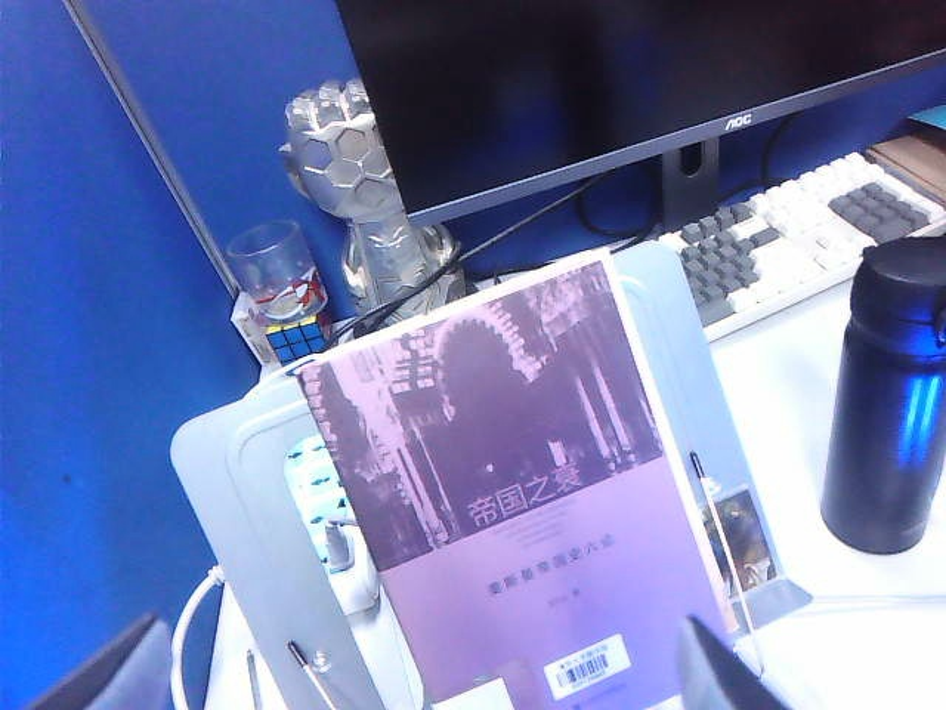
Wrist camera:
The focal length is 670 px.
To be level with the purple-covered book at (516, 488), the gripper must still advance 0.179 meters.
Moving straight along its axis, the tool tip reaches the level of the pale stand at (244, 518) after 0.182 meters.
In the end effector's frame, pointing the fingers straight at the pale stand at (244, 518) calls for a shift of 0.109 meters to the left and 0.147 meters down.
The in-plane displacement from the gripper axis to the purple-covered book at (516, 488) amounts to 0.022 meters to the right and 0.126 meters down.
